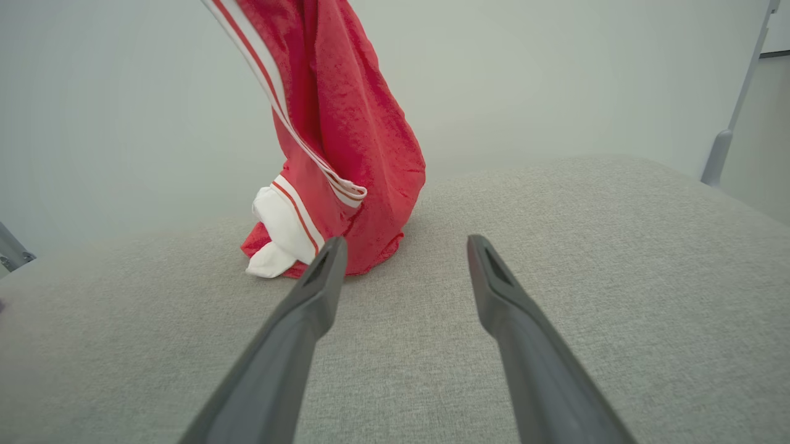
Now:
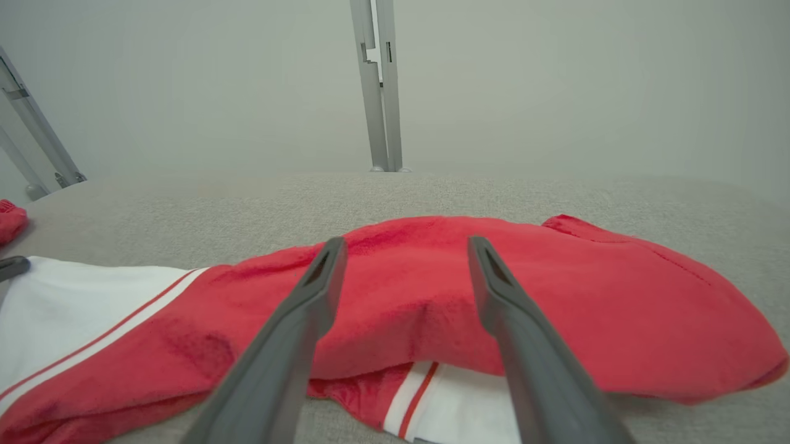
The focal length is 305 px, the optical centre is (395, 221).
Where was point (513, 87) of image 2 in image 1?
[436, 103]
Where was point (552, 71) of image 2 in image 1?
[464, 85]
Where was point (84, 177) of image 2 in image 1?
[33, 256]
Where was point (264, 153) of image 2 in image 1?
[219, 198]
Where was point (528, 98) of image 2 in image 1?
[450, 110]
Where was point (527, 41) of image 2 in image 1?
[438, 63]
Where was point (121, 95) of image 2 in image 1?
[65, 166]
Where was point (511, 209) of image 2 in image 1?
[441, 205]
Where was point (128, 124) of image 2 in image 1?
[75, 194]
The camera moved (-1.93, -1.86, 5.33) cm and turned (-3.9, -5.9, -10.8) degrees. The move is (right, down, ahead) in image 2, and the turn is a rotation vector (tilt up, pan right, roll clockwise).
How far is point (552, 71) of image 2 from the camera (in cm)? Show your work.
In image 1: (464, 85)
Lens distortion: small
Without the rotation = (464, 85) rotated by (3.9, 5.9, 10.8) degrees = (529, 74)
Parallax in x = 529 − 552 = -23 px
Pixels from centre = 529 − 395 = 134 px
Depth = (focal length × move right − pixels from centre × move ahead) / parallax = (305 × (-1.93) − 134 × 5.33) / (-23) = (-588.65 − 714.22) / (-23) = -1302.87 / (-23) = 56.6 cm
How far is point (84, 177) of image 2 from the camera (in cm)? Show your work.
In image 1: (33, 256)
Lens distortion: too large to triangulate
Estimated depth ≈ 94.9 cm
